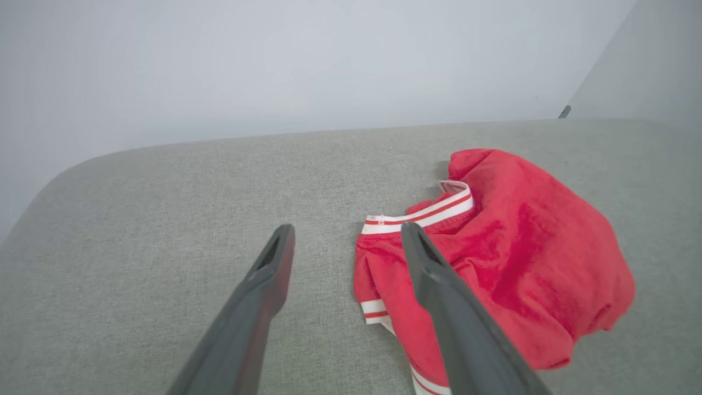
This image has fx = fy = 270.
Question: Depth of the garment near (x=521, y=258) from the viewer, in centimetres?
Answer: 20.6 centimetres

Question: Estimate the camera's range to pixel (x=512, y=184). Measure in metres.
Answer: 0.235 metres

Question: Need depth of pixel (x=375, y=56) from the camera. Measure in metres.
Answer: 0.480 metres

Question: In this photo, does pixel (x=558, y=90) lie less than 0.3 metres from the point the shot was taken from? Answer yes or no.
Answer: no

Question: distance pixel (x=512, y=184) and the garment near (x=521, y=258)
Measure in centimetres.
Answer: 6.6 centimetres

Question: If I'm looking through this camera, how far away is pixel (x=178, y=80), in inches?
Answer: 17.5 inches

